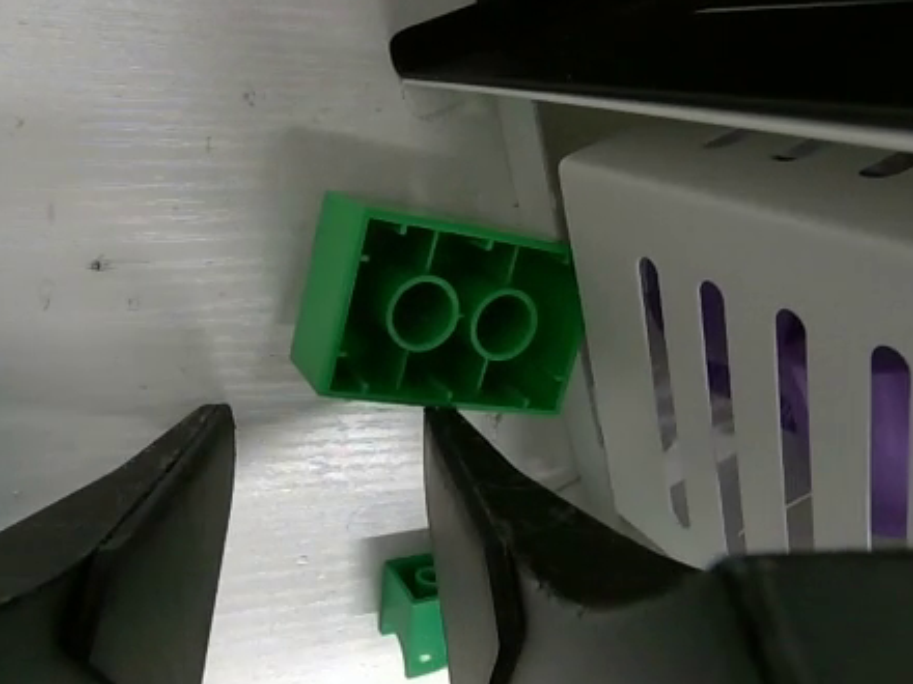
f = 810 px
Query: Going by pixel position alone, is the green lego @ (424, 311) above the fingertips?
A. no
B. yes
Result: B
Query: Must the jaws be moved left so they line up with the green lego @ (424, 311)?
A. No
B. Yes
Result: A
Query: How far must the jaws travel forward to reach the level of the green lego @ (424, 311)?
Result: 1.1 cm
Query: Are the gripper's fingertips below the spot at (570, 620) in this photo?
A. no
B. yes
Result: A
